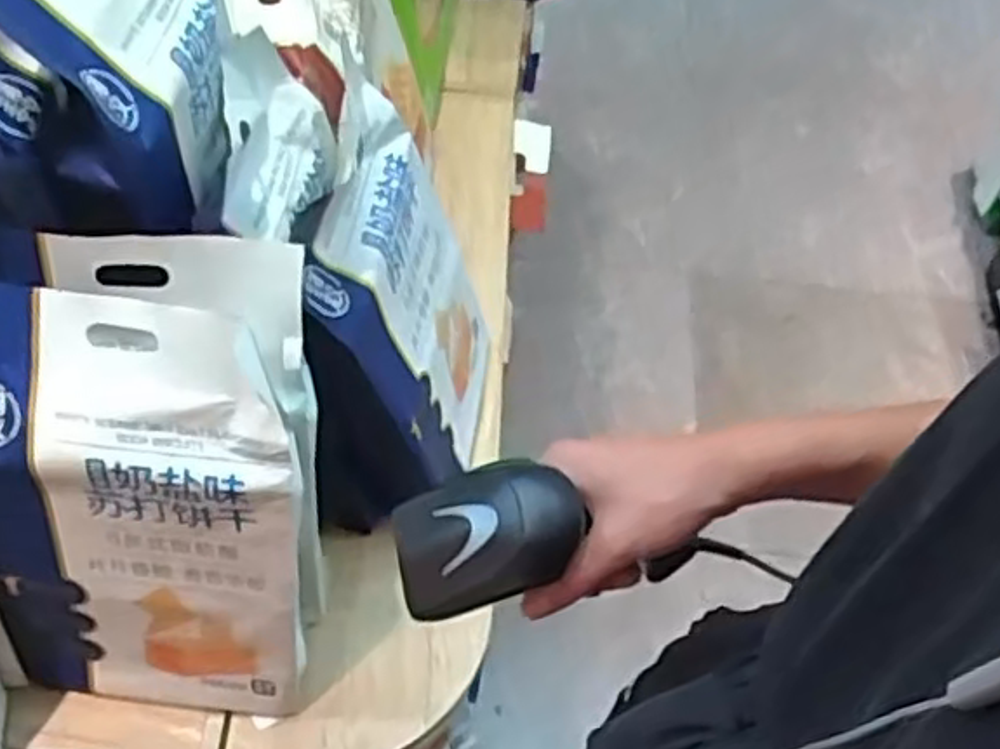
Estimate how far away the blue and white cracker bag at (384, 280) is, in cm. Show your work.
Opposite edges: (368, 84), (408, 501)
Actual size ≈ 33.3 cm
Size in pixels = √((408 − 368)² + (501 − 84)²) = 419 px
Focal length ≈ 1020 px
Distance = focal length × actual size ÷ size in pixels = 1020 × 33.3 ÷ 419 = 81.1 cm
